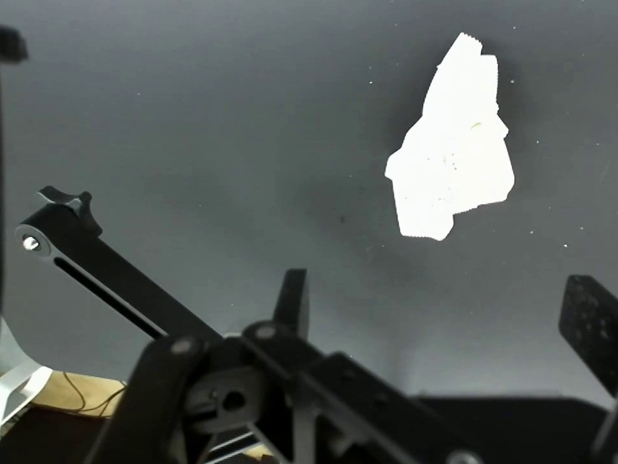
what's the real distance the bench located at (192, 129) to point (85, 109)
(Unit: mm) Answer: ~121 millimetres.
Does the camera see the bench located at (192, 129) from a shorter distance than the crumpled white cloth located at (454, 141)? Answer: No.
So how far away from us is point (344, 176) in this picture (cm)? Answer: ~47.9 centimetres.
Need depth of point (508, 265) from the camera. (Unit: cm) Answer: ~48.2 centimetres.
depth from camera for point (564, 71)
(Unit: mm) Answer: ~373 millimetres.
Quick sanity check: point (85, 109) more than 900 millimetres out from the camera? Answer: No.
